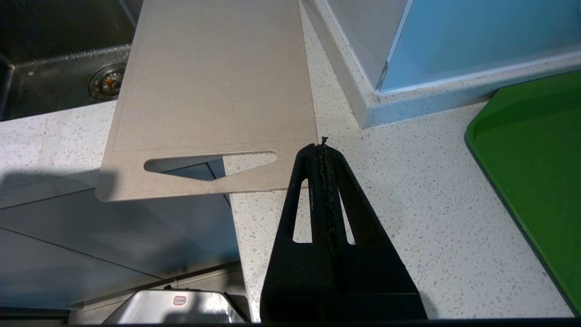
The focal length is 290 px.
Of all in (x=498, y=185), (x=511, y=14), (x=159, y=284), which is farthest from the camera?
(x=159, y=284)

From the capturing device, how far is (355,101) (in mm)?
351

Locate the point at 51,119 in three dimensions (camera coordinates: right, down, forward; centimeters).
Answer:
(-29.8, -5.5, 36.6)

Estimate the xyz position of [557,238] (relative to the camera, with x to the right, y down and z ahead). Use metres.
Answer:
(0.272, 0.077, 0.292)

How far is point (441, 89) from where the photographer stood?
13.27 inches

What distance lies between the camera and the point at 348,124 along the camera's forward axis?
0.360m

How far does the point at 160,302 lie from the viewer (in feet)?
2.659

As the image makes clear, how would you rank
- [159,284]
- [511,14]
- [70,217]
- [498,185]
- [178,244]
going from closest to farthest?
1. [511,14]
2. [498,185]
3. [70,217]
4. [178,244]
5. [159,284]

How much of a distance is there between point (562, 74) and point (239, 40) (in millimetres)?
437

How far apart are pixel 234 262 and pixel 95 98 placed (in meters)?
0.708

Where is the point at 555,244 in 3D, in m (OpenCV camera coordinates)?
(0.267, 0.082, 0.289)

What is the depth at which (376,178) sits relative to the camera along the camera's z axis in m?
0.325

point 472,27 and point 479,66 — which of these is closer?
point 472,27

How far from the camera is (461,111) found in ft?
1.224

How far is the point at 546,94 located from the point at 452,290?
0.275 metres

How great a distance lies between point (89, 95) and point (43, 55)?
0.169m

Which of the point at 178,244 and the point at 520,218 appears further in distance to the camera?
the point at 178,244

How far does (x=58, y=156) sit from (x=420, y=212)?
413mm

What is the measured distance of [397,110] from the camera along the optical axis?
13.44 inches

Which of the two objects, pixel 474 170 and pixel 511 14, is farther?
pixel 474 170

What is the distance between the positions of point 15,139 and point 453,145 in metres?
0.523

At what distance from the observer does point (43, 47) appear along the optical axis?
68.8 centimetres

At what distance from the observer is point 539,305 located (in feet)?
0.867
